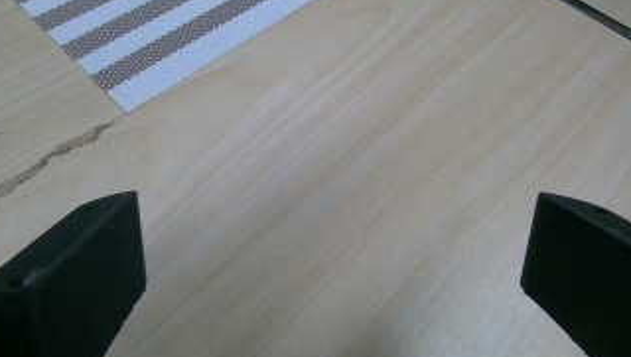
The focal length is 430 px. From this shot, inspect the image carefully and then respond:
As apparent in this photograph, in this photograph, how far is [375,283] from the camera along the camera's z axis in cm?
14.6

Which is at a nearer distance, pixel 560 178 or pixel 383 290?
pixel 383 290

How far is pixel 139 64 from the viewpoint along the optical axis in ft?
0.59

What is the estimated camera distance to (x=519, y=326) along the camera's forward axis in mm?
145

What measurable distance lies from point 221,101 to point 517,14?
0.16 m

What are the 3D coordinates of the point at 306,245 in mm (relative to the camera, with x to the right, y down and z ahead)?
(-3, 23, 149)

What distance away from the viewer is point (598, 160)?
185 millimetres

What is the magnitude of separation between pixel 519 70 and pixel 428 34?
0.05 metres

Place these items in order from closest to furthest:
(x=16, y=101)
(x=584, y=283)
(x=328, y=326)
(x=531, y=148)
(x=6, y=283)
(x=6, y=283)
(x=584, y=283)
(x=328, y=326)
(x=16, y=101)
(x=531, y=148)

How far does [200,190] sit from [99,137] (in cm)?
4.5

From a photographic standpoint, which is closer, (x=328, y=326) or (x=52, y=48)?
(x=328, y=326)

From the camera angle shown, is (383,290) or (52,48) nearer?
(383,290)

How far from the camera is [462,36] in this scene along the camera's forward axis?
0.21 m

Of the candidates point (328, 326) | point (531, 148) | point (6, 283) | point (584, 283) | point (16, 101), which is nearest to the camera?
point (6, 283)

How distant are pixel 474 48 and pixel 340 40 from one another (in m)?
0.07

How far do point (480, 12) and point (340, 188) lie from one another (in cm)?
13.2

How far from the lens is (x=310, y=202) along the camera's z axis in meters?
0.16

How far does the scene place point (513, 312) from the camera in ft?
0.48

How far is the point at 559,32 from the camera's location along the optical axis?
0.22 metres

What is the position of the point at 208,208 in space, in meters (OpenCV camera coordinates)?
(-0.038, 0.011, 0.151)

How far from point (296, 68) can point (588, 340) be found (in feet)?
0.48

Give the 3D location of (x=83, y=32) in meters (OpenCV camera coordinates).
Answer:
(-0.102, -0.064, 0.184)

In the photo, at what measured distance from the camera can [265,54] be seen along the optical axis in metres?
0.19
